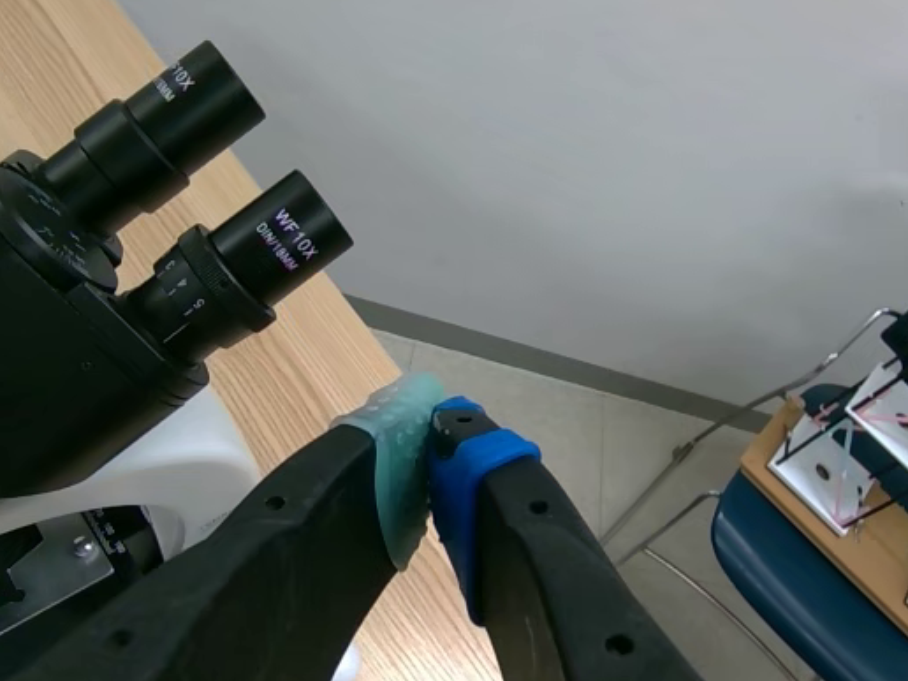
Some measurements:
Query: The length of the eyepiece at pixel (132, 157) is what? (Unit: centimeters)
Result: About 6.6 centimetres.
